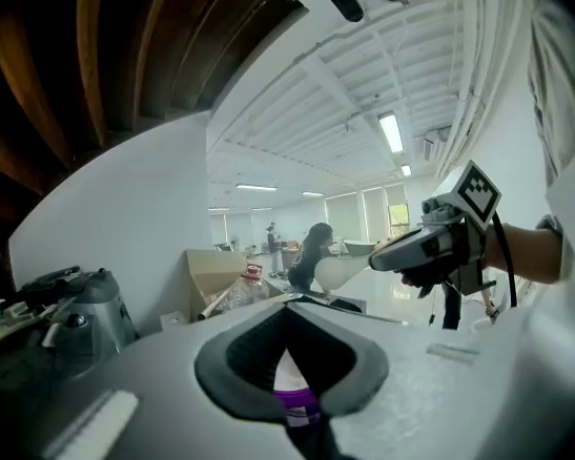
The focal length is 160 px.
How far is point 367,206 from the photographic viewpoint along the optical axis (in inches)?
170.55

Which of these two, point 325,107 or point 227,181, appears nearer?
point 325,107

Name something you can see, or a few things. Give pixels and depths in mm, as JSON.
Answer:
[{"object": "spoon", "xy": [340, 270], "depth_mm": 213}]

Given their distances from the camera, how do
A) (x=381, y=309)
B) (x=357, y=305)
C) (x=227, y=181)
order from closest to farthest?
(x=357, y=305), (x=381, y=309), (x=227, y=181)

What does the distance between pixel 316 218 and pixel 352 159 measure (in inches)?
81.23

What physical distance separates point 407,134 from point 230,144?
2861 millimetres

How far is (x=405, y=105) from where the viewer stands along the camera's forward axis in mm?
1368

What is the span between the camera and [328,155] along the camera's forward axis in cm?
299.3

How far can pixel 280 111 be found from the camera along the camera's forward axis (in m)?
1.637

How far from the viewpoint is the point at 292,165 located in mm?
3268

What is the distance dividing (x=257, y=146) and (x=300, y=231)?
2.988 meters

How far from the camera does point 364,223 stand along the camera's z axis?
4.276 meters

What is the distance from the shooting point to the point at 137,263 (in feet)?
2.948

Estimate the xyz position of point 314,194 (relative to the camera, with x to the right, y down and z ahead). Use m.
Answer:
(0.812, -1.041, 4.596)

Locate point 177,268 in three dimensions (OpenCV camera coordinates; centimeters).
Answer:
(-91.3, 32.7, 114.3)

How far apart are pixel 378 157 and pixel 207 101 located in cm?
329.6

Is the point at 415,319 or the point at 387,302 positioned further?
the point at 387,302

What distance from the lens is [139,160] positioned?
2.895 ft
